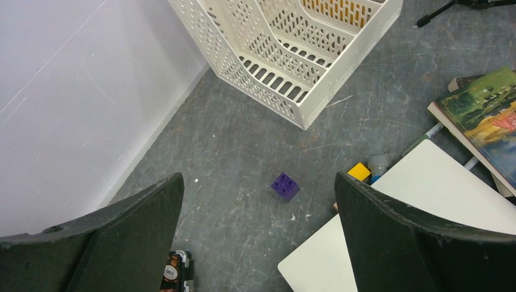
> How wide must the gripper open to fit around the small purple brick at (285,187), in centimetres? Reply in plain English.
For the small purple brick at (285,187), the width is 4.0cm.
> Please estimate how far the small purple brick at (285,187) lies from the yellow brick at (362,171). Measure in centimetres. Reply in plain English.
Measured in 3D, the distance from the small purple brick at (285,187) to the yellow brick at (362,171) is 12.9cm.
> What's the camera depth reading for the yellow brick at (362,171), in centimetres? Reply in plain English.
By my estimate, the yellow brick at (362,171) is 42.9cm from the camera.
